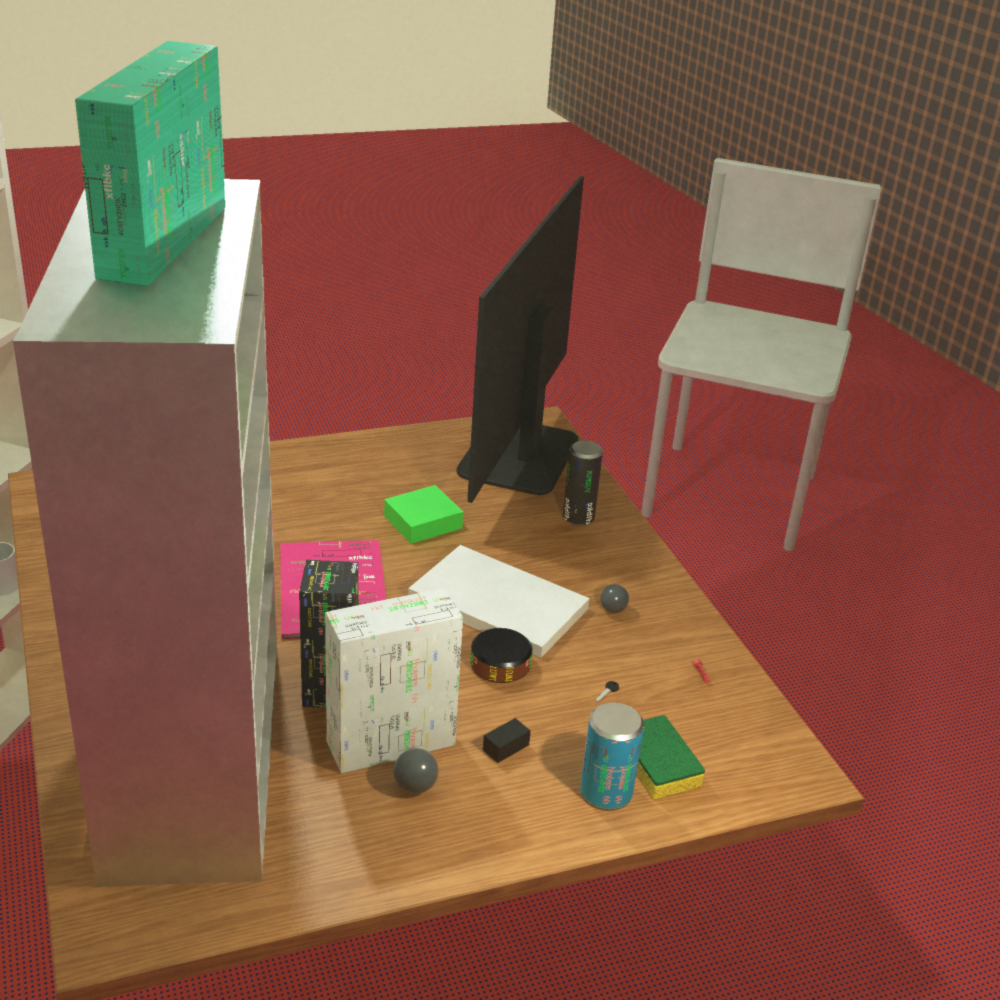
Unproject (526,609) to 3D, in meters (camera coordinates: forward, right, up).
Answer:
(1.918, 0.038, -0.159)

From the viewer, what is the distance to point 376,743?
5.397ft

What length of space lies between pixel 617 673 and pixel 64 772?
738 mm

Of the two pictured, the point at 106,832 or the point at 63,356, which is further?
the point at 106,832

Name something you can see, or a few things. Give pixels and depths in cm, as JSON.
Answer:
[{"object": "ball", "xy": [614, 598], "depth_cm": 193.2}]

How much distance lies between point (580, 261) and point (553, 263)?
108.74 inches

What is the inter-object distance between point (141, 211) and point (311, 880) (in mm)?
770

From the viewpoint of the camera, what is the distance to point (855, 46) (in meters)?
4.538

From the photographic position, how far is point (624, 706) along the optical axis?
160.4 centimetres

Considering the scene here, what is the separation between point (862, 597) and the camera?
326.7 centimetres

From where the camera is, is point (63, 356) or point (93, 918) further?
point (93, 918)

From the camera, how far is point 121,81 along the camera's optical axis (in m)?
1.185

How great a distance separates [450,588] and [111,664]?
2.336ft

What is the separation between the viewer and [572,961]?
90.89 inches

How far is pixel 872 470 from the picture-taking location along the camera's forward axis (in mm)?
3788

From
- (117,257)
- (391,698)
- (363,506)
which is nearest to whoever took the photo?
(117,257)

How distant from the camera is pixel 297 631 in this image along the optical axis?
1.863 m

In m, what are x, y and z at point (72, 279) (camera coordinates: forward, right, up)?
(1.223, -0.395, 0.204)
